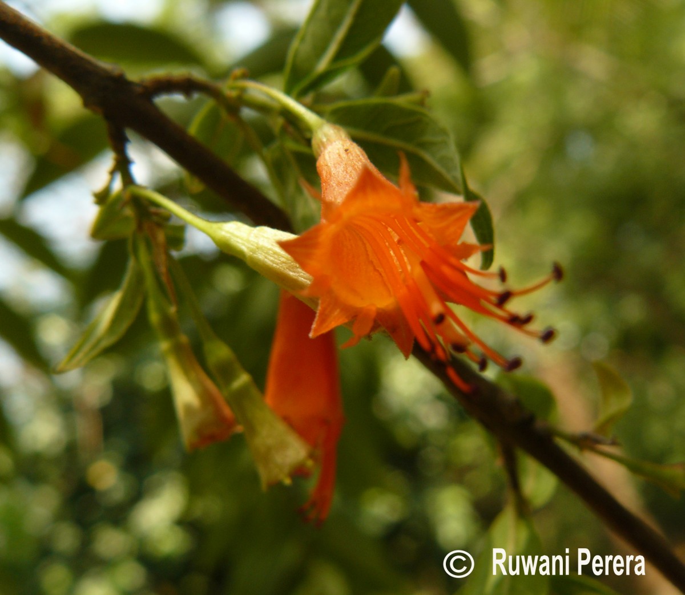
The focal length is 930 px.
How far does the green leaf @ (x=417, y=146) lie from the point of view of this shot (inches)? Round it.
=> 3
